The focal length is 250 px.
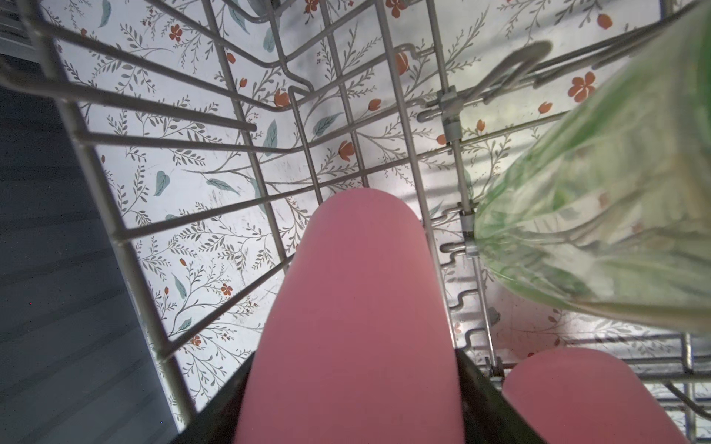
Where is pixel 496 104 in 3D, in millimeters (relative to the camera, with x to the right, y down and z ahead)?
(103, -81, 182)

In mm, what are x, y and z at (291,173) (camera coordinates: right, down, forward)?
(-61, -43, 236)

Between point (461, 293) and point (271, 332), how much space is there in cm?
18.6

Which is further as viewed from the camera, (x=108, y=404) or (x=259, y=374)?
(x=108, y=404)

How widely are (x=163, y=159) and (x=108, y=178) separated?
0.094 metres

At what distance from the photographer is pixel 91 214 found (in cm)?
37.1

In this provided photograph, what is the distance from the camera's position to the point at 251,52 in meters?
0.224

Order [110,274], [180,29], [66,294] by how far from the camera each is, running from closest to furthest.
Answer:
[180,29], [66,294], [110,274]

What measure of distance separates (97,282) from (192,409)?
447 millimetres

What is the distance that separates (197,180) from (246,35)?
5.57 inches

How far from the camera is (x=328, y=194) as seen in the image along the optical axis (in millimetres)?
231

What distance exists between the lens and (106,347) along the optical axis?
358mm

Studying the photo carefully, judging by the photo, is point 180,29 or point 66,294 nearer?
point 180,29

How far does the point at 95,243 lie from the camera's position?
0.368 meters

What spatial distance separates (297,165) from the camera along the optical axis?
0.764ft

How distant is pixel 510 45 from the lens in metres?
0.174

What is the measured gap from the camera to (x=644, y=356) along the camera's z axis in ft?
0.609
